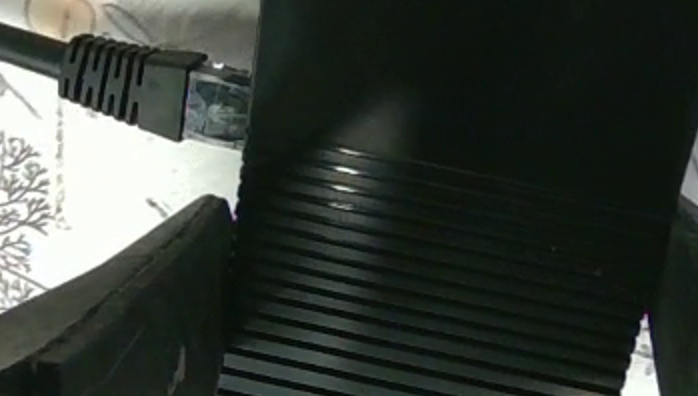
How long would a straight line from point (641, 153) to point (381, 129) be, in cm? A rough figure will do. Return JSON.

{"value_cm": 4}

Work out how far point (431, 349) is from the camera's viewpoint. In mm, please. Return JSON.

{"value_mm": 137}

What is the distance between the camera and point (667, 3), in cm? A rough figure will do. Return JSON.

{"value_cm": 11}

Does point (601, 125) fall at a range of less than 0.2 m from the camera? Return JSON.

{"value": true}

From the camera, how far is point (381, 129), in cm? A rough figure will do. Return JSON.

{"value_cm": 13}

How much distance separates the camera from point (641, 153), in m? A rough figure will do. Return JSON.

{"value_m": 0.12}

